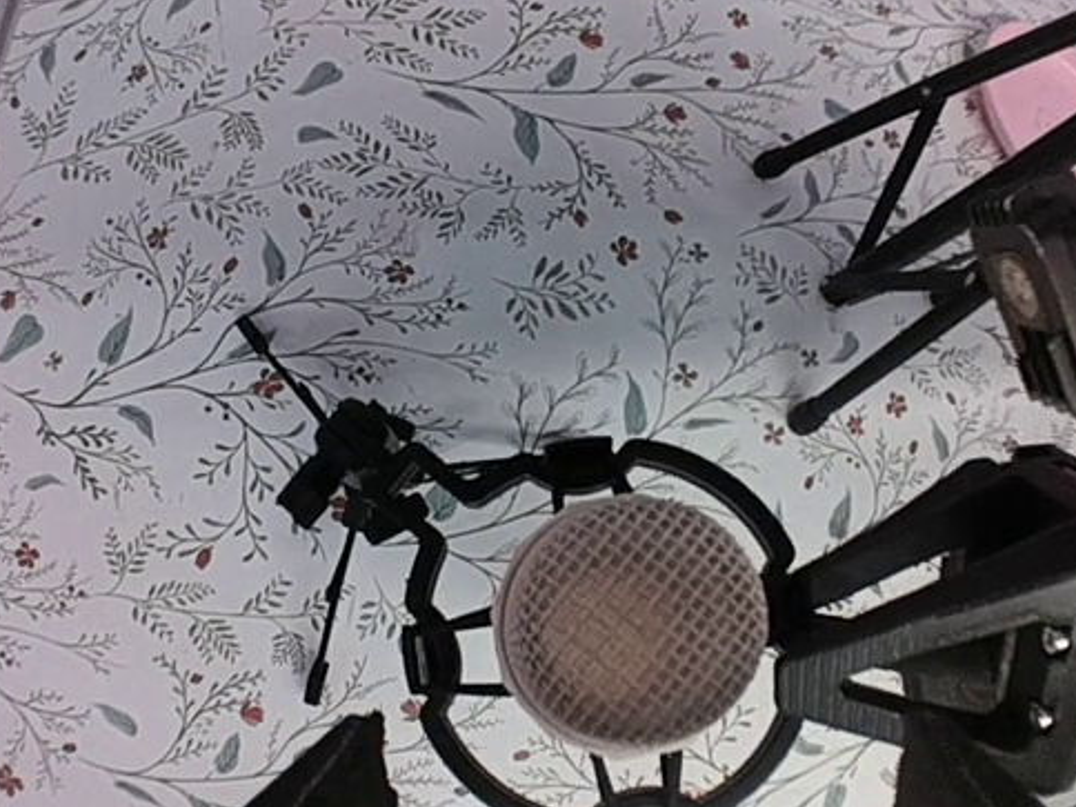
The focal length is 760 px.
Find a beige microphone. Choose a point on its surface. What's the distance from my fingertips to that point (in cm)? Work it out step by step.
Where the fingertips would meet: pixel (643, 758), depth ≈ 9.4 cm
Beige microphone: pixel (630, 608), depth ≈ 13.0 cm
Forward = object depth - fingertip depth = 13.0 - 9.4 = 3.6 cm
Right of the fingertips ≈ -0.2 cm
Down from the fingertips ≈ -1.1 cm
Distance = √(forward² + right² + down²) = √(3.6² + (-0.2)² + (-1.1)²) = 3.8 cm
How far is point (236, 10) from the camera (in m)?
0.387
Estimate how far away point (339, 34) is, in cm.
40.5
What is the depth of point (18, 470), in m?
0.298
